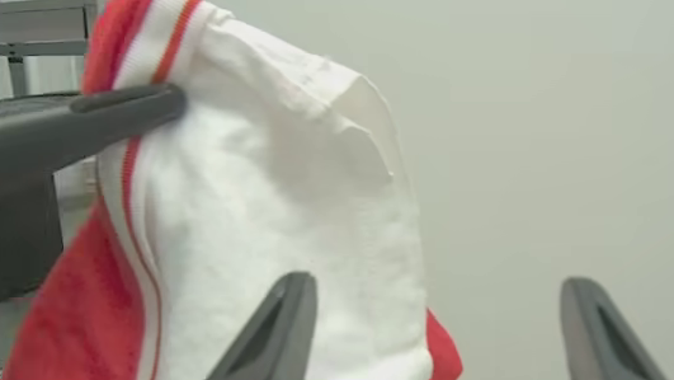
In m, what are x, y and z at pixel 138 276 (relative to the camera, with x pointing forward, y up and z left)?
(0.192, -0.026, 0.057)

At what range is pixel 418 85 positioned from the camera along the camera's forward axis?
2.218 ft

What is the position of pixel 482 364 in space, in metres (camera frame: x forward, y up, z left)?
(0.684, -0.199, -0.165)

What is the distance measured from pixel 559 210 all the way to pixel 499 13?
207 mm

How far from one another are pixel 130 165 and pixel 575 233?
0.523 meters

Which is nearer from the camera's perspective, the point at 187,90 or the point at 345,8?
the point at 187,90

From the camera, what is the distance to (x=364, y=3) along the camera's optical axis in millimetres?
692

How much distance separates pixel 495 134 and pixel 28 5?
2.645 feet

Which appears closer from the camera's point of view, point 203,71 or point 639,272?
point 203,71

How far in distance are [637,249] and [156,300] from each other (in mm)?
533

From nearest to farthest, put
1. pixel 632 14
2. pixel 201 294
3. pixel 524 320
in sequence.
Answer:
1. pixel 201 294
2. pixel 632 14
3. pixel 524 320

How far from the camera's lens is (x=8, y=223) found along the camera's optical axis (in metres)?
2.086

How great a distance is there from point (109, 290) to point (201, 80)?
0.068 metres

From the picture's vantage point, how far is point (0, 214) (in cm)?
204.4

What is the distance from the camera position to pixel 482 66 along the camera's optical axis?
25.21 inches

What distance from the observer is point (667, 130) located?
56.2cm

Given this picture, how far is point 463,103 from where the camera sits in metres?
0.655

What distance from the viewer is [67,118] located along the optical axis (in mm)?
186

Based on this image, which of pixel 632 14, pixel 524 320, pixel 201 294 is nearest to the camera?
pixel 201 294

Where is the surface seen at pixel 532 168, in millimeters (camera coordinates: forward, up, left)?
(628, 23, -201)

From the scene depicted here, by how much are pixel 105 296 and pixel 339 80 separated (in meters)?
0.094

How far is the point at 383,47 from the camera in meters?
0.689
